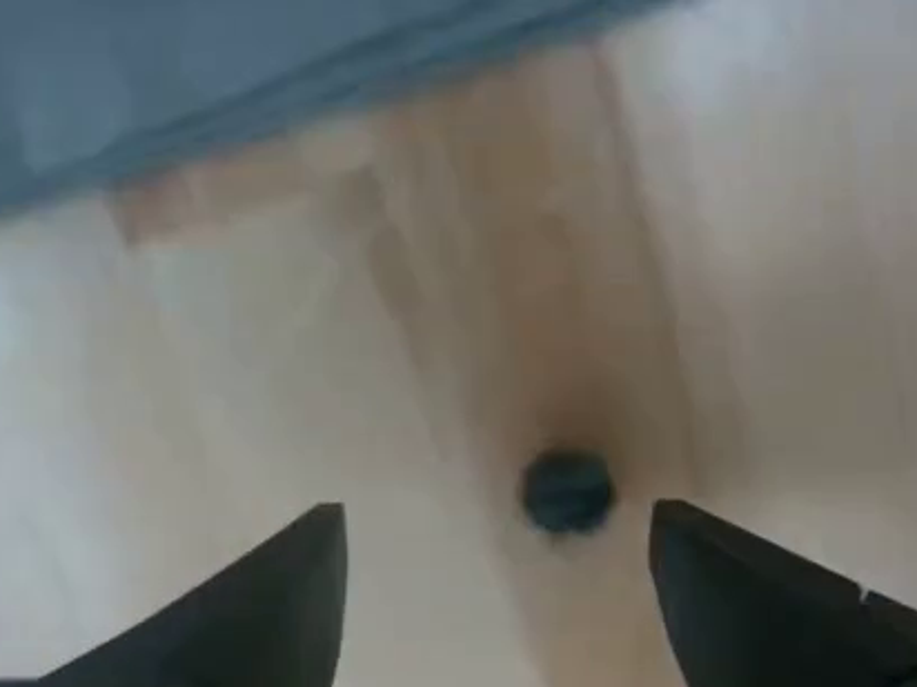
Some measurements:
Ignoring sideways offset, the small dark knot is ahead of the fingertips along the approach axis by 1.1 cm.
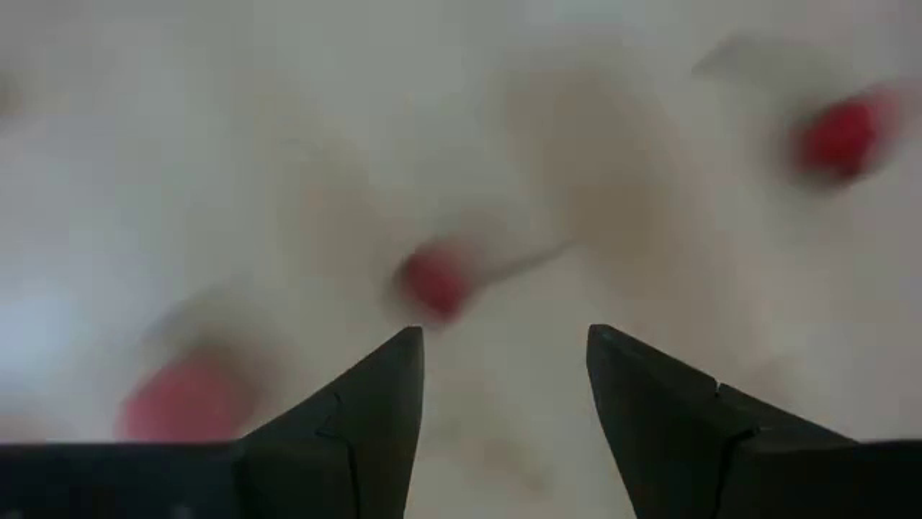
Ignoring sideways offset, the small red fruit at 434,281 is ahead of the fingertips along the approach axis by 2.9 cm.
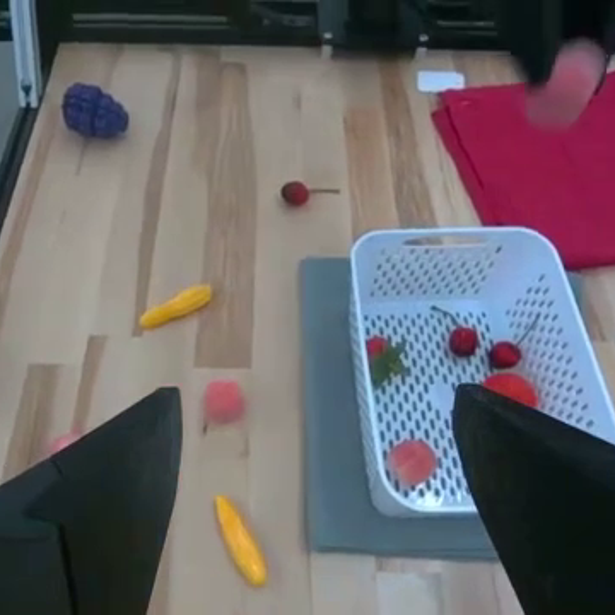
Ignoring sideways offset, the strawberry at 383,361 is ahead of the fingertips along the approach axis by 27.6 cm.
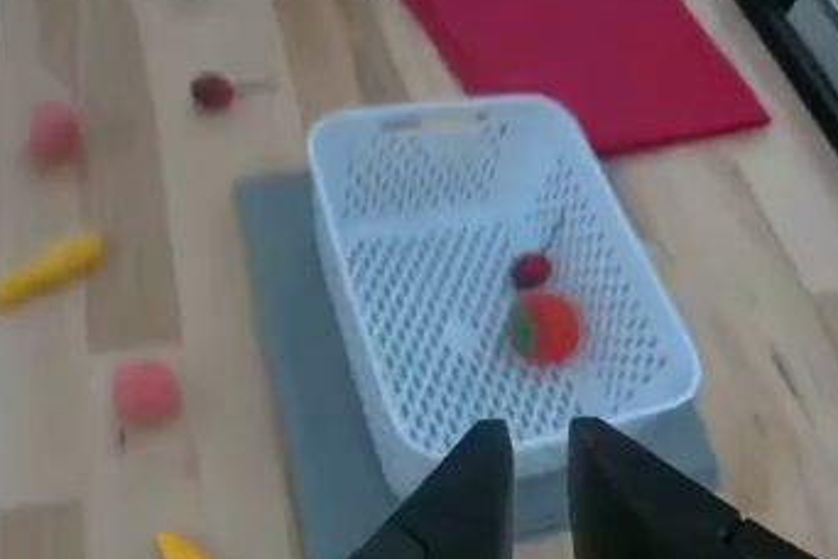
Ignoring sideways offset, the cherry at 530,268 is ahead of the fingertips along the approach axis by 34.6 cm.
